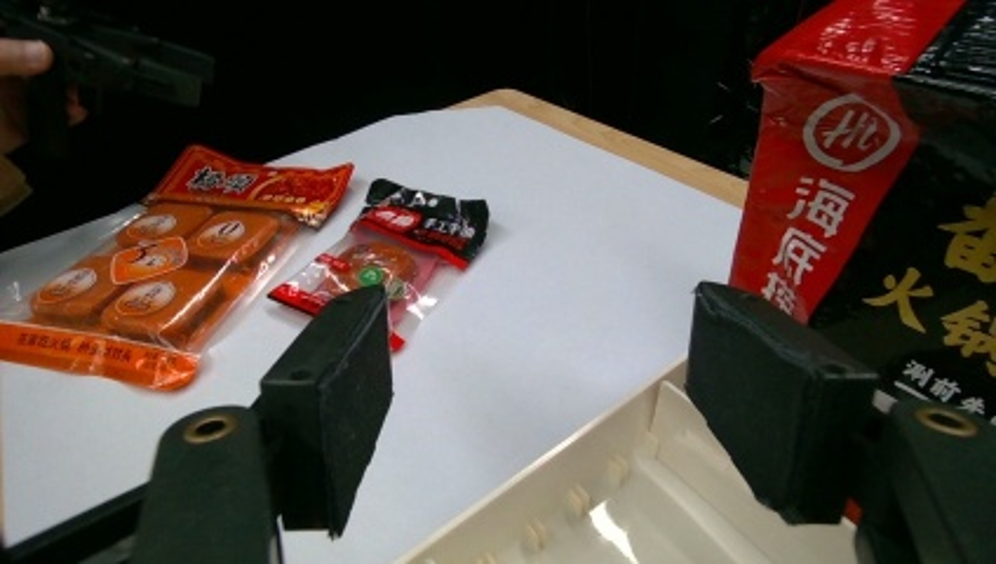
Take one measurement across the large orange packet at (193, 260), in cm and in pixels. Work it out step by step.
Physical size ~ 25.2 cm
Edges: (59, 367), (308, 170)
Size in the image = sqrt((308 - 59)**2 + (367 - 170)**2) = 318 px
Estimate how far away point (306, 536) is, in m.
0.239
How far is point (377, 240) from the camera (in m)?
0.388
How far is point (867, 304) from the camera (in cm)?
16.3
